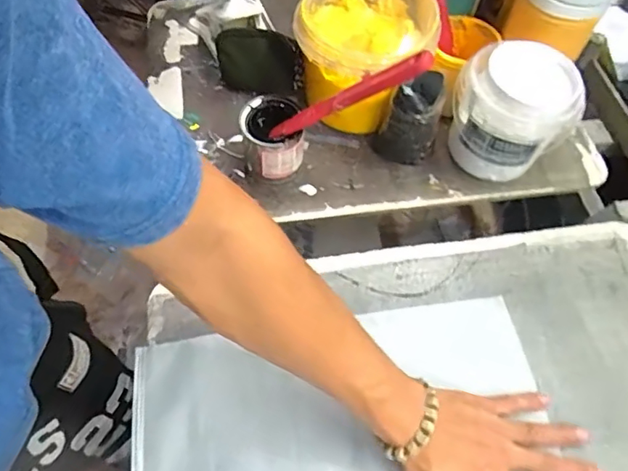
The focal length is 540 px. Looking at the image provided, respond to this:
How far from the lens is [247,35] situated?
2.194ft

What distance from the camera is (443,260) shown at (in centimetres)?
59.8

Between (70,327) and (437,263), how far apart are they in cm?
41.9

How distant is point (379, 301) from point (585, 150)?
334 millimetres

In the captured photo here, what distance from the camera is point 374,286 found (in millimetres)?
583

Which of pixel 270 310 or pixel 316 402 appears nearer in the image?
pixel 270 310

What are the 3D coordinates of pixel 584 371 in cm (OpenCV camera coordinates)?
(26.3, 13.0, 54.9)

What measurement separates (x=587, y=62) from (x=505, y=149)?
0.770 ft

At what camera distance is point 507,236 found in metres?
0.61

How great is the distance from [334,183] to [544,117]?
9.47 inches

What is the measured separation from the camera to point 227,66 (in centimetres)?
71.1

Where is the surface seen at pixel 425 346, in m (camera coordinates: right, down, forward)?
(0.110, 0.108, 0.550)

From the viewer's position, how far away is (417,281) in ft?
1.92

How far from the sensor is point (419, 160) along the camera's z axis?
0.66m

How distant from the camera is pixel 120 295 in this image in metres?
1.34

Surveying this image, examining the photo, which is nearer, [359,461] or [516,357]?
[359,461]

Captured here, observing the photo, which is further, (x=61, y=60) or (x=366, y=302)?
(x=366, y=302)

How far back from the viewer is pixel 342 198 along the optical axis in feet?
2.09

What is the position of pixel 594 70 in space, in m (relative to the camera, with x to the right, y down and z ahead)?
(0.364, -0.216, 0.694)

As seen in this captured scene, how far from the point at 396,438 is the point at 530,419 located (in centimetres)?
14.7

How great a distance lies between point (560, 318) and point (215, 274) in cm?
38.2

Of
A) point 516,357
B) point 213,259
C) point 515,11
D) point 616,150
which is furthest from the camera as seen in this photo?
point 616,150

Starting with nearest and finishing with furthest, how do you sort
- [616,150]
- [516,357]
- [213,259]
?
[213,259], [516,357], [616,150]
